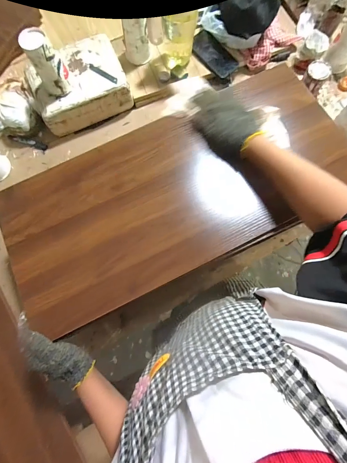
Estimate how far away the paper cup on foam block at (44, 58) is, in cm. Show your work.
Endpoints: (26, 28), (66, 94)
Actual size ≈ 19.1 cm
Apparent size = √((66 - 26)² + (94 - 28)²) = 77 px
Focal length ≈ 230 px
Distance from the camera = focal length · actual size / apparent size = 230 · 19.1 / 77 = 57.1 cm
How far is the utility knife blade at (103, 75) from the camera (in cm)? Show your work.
Endpoints: (88, 65), (117, 82)
Actual size ≈ 9.2 cm
Apparent size = √((117 - 88)² + (82 - 65)²) = 34 px
Distance from the camera = focal length · actual size / apparent size = 230 · 9.2 / 34 = 62.2 cm
